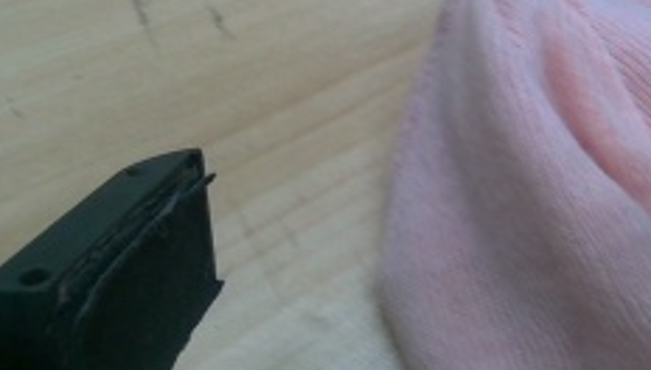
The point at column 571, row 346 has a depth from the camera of 14.0 cm.
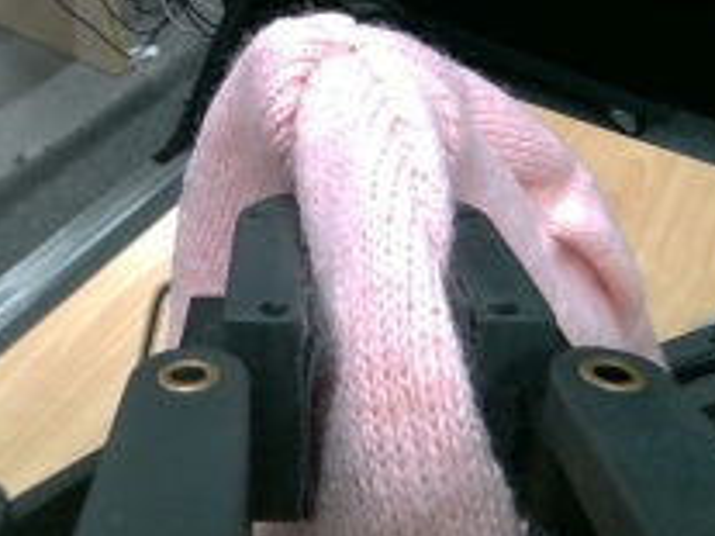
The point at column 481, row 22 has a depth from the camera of 152.4 cm.
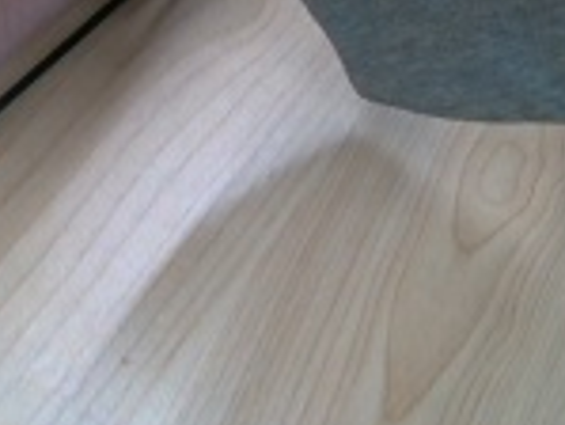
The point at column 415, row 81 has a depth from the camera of 21.4 cm.
